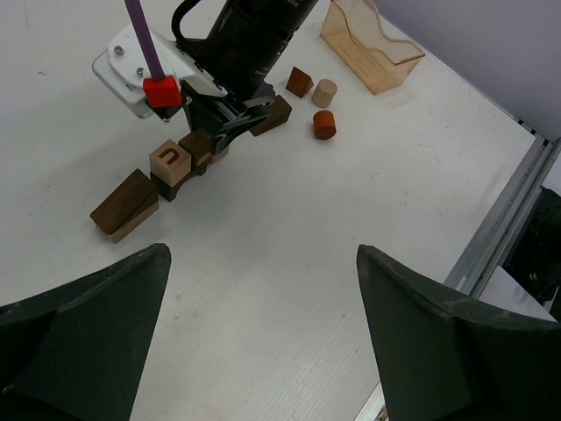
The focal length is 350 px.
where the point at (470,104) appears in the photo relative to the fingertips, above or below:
above
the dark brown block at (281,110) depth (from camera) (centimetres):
46.4
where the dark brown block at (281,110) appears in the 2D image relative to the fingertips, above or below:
above
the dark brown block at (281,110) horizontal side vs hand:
right
